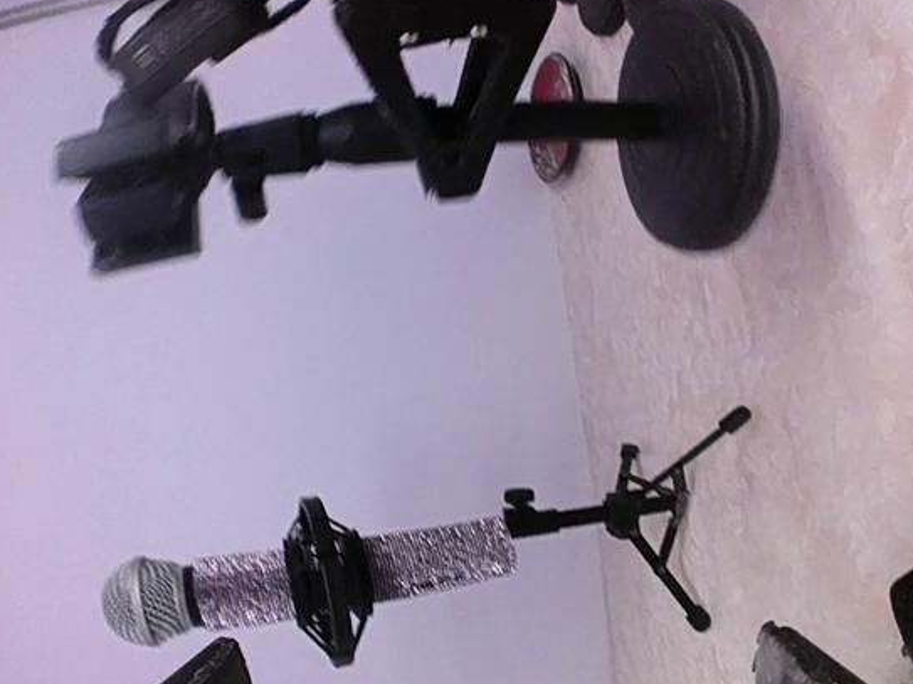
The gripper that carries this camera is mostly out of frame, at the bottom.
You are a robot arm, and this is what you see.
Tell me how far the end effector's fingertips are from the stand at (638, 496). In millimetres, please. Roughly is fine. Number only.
357

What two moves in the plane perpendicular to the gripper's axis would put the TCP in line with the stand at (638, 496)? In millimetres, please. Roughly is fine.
right: 107, down: 182

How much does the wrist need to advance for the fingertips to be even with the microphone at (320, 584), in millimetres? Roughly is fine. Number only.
151

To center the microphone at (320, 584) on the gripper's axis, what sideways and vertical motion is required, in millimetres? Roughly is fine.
left: 92, down: 136

